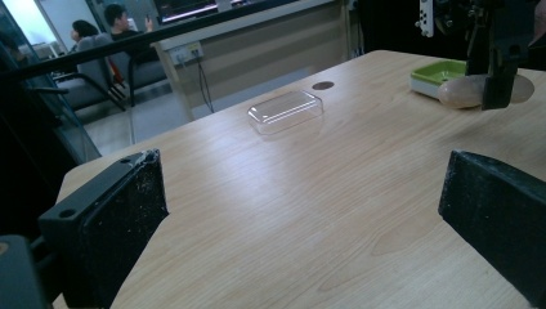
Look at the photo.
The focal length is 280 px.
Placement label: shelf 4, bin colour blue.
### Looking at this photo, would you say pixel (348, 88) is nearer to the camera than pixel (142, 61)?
yes

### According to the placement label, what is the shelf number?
Shelf 4

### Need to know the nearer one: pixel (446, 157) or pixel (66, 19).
pixel (446, 157)

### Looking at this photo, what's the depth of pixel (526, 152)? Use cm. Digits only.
32.5

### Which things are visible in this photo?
The photo shows a wooden table, a clear plastic cover, a green and white container, an oblong object held by a gripper, dark gripper jaws, and people seated in the background.

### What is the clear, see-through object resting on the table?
It is a transparent plastic lid or cover.

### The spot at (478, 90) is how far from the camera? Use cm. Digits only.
32.0

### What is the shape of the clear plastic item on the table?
Rectangular with rounded corners

